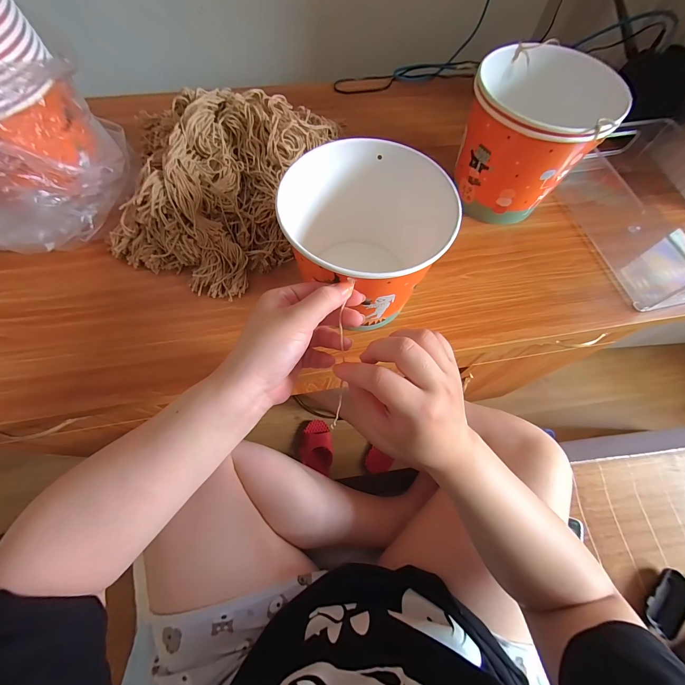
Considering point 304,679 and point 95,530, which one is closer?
point 95,530

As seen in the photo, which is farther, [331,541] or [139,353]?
[331,541]

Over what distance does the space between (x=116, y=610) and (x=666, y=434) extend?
44.90 inches

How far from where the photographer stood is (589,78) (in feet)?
1.162

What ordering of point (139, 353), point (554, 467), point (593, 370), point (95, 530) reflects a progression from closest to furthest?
point (95, 530)
point (139, 353)
point (554, 467)
point (593, 370)

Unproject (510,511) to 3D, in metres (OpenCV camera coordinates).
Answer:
(0.152, 0.153, 0.279)

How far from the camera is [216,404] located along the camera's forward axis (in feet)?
0.736

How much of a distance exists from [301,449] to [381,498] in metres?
0.504

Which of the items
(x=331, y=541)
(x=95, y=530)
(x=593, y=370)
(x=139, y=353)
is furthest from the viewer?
(x=593, y=370)

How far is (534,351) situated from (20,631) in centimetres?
66.0

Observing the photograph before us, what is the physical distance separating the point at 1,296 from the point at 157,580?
408 millimetres

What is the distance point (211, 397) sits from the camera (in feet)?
0.739

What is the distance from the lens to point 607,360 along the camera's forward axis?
1.110 meters

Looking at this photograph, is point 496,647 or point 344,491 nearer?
point 496,647

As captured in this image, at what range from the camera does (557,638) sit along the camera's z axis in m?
0.278

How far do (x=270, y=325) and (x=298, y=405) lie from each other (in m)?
0.872

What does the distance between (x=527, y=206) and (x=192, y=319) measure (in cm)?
45.8

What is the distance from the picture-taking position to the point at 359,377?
0.229m

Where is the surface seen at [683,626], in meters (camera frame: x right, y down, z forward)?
(0.597, 0.496, 0.541)

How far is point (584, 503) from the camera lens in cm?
62.2

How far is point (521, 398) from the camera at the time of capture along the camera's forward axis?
1079mm

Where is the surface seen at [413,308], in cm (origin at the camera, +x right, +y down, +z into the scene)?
(9.0, -4.3, 39.3)

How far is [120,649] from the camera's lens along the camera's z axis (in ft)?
1.622
